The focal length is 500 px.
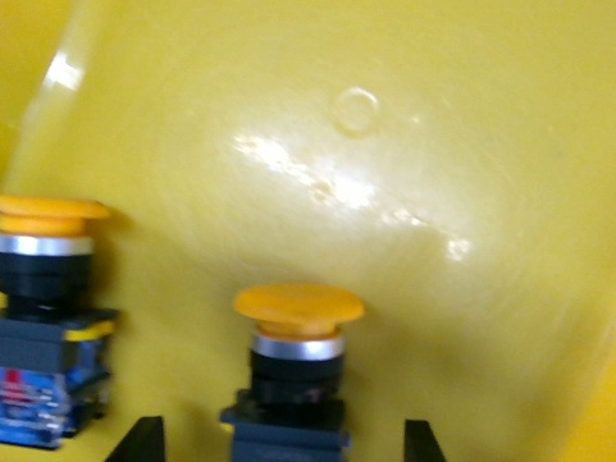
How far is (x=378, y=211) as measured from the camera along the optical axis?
0.166 meters

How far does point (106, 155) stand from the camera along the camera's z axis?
0.178 meters

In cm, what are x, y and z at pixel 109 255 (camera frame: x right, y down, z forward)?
(-7.0, 0.9, 17.6)

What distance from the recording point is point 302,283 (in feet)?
0.551

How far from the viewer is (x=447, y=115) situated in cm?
16.4

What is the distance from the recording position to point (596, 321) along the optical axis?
0.511 ft

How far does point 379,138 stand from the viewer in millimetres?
166

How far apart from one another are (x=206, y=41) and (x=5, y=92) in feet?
0.232

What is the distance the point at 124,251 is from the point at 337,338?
0.272 feet

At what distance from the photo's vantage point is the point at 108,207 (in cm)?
17.7

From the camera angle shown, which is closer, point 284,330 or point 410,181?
point 284,330

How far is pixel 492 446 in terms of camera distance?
6.25 inches

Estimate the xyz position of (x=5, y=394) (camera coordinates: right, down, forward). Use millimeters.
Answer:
(-92, 50, 149)

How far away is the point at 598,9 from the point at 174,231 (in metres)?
0.157

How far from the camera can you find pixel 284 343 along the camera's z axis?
141 mm

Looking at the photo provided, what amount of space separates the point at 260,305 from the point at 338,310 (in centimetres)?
2.3

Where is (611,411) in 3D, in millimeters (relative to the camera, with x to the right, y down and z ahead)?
(95, 56, 148)

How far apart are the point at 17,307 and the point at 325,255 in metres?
0.098

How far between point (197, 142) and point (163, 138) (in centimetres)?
1.3

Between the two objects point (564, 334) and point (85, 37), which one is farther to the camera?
point (85, 37)

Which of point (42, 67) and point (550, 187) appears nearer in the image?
point (550, 187)
